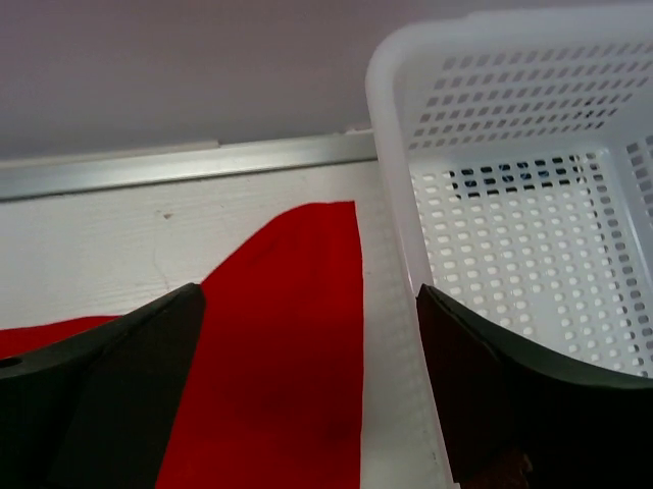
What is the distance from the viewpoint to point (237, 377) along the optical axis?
0.829ft

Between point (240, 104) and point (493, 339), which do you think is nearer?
point (493, 339)

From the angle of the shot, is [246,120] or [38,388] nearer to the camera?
[38,388]

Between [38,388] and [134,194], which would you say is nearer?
[38,388]

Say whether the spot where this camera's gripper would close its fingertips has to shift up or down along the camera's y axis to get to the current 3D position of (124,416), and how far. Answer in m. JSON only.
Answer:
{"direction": "down", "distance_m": 0.022}

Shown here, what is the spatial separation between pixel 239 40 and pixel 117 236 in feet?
0.480

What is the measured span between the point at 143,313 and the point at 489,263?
0.249 m

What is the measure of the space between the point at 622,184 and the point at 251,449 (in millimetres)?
342

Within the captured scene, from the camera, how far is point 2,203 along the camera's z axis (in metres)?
0.254

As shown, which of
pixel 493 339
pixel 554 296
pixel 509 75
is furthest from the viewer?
pixel 554 296

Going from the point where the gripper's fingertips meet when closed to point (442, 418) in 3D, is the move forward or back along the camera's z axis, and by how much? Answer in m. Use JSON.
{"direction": "back", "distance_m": 0.029}

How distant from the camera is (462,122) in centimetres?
26.4

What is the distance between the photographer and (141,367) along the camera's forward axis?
10.0 centimetres

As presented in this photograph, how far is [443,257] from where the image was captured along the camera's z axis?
286 millimetres

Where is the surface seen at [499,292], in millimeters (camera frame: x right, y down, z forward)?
(126, 31, 290)

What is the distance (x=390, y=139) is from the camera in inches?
7.46

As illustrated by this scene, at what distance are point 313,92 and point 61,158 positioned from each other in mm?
176

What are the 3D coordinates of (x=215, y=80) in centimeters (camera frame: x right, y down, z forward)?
(-6.4, -9.8, 23.0)

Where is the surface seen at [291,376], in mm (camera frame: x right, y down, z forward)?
(-23, 81, 258)

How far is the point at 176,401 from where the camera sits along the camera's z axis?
0.407 ft

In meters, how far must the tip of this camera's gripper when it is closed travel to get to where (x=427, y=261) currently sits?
0.062

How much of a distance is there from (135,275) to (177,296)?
15.0cm

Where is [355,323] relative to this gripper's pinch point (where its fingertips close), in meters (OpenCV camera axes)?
(0.026, 0.033, 0.120)

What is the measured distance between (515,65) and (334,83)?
106 millimetres

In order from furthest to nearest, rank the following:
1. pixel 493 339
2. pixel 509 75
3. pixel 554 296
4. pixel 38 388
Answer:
1. pixel 554 296
2. pixel 509 75
3. pixel 493 339
4. pixel 38 388

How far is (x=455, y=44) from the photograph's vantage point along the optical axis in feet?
0.646

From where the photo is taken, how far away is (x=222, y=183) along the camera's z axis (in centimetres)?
27.7
